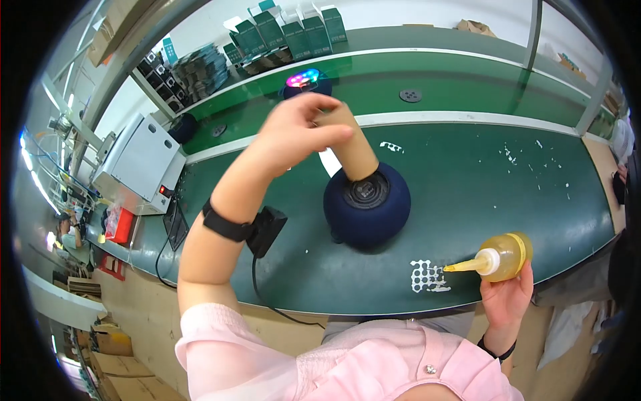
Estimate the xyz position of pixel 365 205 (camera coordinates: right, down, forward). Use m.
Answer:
(0.048, 0.004, 0.273)

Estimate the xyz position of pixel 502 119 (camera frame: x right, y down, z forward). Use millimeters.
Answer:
(491, -236, 388)

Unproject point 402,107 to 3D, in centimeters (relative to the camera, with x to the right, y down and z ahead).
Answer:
(30.5, -39.8, 75.7)

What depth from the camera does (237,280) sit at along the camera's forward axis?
14.53 inches

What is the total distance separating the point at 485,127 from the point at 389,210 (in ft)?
1.264

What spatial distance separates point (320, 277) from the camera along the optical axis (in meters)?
0.333

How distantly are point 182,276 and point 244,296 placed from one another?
18.5 centimetres

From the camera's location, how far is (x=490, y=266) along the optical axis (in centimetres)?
15.9

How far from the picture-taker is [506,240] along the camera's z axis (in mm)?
177

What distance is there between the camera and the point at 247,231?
9.33 inches

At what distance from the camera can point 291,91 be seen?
18.31 inches

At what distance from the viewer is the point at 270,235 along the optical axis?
0.266 m

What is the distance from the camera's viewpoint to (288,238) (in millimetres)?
377

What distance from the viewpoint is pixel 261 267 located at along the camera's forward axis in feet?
1.196

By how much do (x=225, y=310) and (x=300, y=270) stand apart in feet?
0.561
